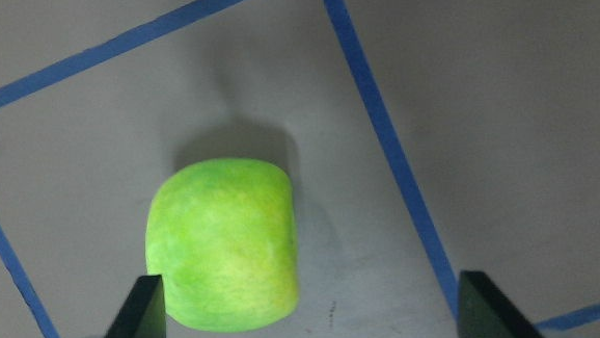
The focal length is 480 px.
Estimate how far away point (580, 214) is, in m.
0.261
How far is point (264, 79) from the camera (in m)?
0.260
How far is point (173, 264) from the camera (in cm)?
20.7
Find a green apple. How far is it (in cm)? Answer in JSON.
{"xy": [220, 232], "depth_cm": 20.6}
